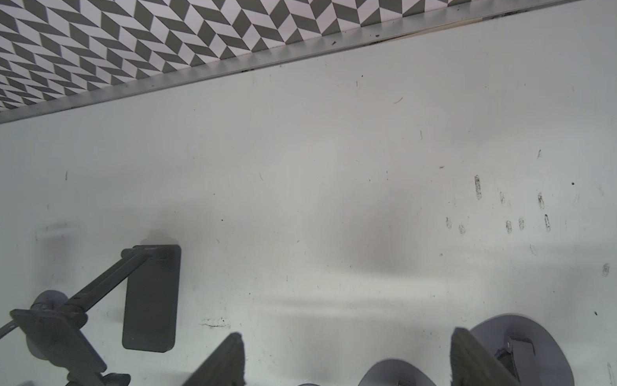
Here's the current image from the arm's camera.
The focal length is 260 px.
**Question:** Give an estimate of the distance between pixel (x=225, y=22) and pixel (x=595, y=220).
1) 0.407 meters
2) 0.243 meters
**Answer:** 1

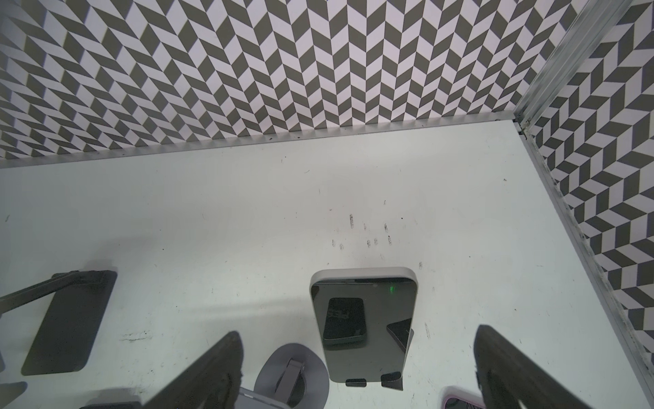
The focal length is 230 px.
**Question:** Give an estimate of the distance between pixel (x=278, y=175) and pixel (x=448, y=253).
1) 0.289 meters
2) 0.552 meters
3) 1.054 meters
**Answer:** 1

